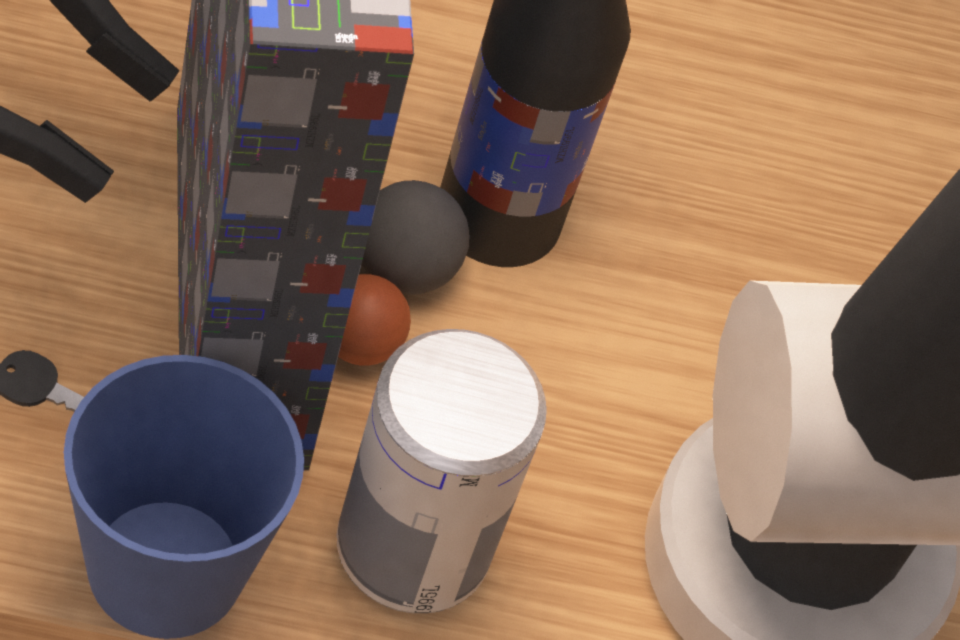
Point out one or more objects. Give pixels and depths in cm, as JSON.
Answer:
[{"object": "cup", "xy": [178, 488], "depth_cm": 101.5}]

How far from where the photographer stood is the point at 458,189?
1101 mm

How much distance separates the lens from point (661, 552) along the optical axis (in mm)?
1028

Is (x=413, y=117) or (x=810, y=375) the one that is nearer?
(x=810, y=375)

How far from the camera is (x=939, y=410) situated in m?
0.862

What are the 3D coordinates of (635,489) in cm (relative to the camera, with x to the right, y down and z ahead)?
(6.8, 7.4, 107.3)

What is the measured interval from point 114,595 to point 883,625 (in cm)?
31.6

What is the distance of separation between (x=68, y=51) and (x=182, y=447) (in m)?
0.246

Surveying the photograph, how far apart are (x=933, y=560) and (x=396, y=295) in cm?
25.6

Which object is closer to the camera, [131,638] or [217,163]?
[217,163]

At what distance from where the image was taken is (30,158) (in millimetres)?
984

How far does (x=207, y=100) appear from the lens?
972 millimetres

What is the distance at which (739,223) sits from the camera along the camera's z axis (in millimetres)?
1167

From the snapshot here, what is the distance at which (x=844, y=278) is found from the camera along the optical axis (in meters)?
1.160

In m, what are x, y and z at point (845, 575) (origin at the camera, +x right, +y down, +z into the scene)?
(0.148, 0.103, 0.992)

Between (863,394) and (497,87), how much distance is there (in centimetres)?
23.4

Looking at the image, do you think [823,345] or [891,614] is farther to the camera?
[891,614]

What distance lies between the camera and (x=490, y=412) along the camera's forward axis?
934mm
